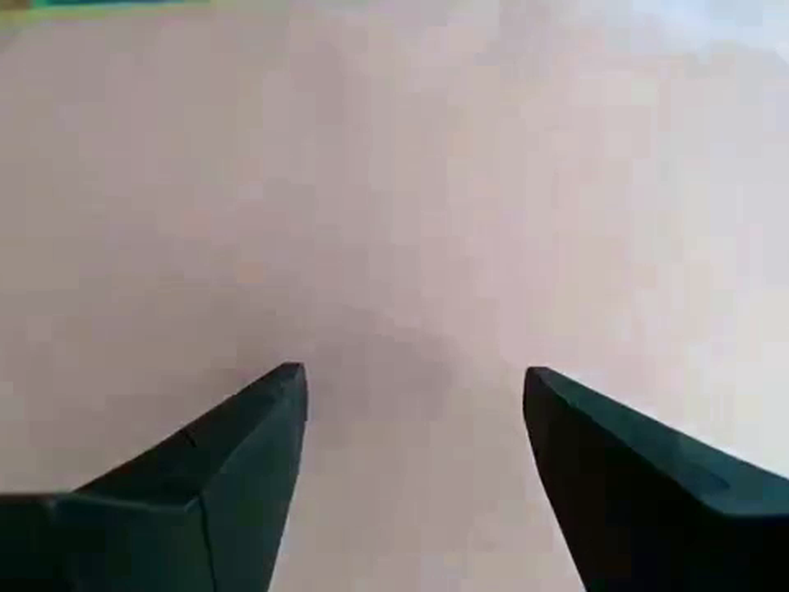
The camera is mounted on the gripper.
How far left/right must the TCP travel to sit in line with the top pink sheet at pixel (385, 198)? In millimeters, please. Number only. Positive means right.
-7
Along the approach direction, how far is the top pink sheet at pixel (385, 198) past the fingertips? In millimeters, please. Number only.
23
